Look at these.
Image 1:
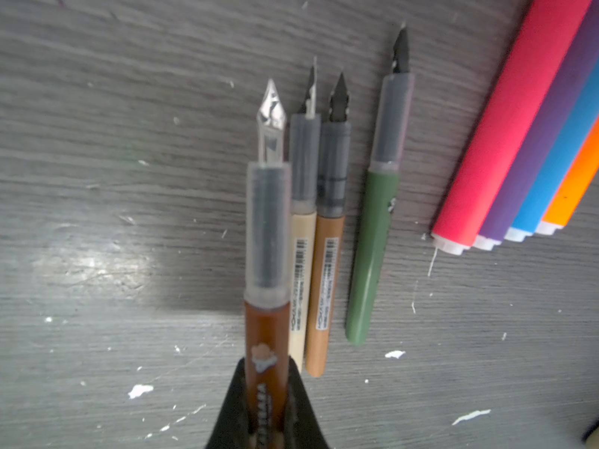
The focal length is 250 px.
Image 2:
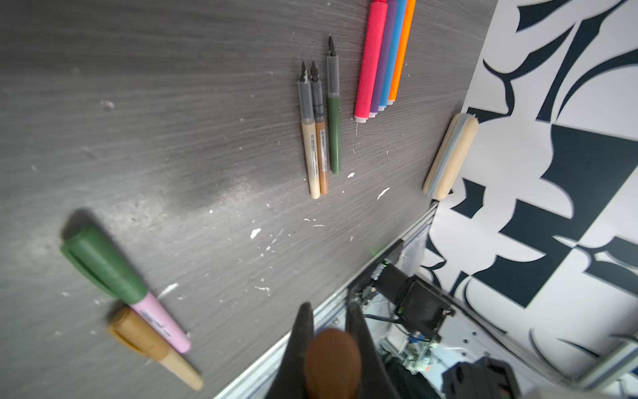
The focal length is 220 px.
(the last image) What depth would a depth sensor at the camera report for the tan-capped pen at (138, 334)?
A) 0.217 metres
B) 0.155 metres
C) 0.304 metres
B
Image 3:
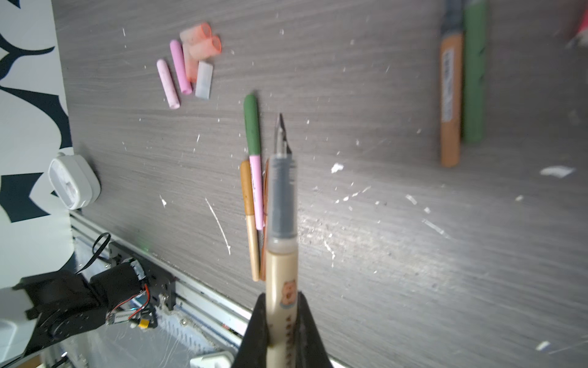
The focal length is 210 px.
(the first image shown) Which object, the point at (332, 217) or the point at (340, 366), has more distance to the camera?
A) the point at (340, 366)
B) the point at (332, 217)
A
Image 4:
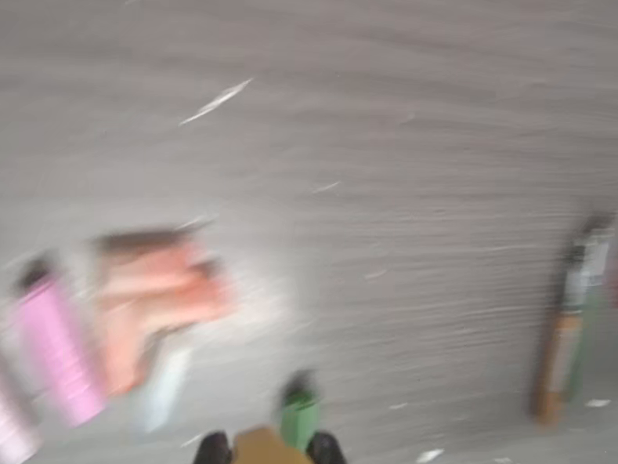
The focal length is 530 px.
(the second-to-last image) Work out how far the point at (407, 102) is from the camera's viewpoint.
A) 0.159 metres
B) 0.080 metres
A
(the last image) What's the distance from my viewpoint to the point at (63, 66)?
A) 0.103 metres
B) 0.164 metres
B
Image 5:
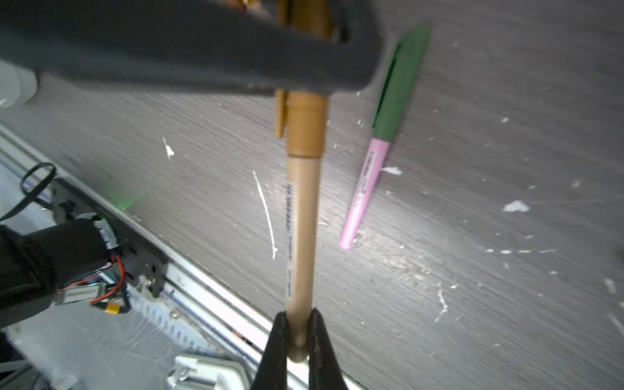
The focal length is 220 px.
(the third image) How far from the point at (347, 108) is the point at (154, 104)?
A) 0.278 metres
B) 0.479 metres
A
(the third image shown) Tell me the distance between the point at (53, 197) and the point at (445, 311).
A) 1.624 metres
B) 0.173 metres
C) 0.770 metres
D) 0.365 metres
C
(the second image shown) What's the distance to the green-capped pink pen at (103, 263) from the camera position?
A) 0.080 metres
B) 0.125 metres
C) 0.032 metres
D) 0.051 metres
B
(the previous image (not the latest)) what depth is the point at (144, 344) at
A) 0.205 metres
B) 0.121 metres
A
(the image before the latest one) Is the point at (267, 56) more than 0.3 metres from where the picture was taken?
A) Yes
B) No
B
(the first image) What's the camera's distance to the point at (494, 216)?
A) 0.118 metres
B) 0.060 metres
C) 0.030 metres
A
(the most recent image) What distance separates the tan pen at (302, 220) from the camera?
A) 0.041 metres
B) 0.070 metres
B
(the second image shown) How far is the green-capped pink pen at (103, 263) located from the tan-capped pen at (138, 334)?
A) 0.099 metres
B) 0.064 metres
B
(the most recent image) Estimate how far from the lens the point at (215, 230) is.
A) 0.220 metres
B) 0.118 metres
A
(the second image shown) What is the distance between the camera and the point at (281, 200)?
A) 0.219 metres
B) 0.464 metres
A
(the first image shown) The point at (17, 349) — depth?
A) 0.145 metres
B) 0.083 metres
B
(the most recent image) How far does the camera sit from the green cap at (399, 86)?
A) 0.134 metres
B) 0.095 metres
A
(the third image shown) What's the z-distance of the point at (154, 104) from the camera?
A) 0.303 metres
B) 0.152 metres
A
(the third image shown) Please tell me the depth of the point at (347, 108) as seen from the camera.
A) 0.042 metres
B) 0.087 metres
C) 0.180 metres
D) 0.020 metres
C
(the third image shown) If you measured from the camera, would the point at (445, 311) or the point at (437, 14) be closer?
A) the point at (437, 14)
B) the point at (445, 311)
A
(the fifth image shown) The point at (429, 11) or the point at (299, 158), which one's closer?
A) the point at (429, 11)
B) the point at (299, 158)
B
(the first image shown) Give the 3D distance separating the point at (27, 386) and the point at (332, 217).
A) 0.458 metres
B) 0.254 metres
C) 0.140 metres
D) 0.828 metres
C
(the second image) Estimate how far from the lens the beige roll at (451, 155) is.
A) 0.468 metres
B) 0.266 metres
A
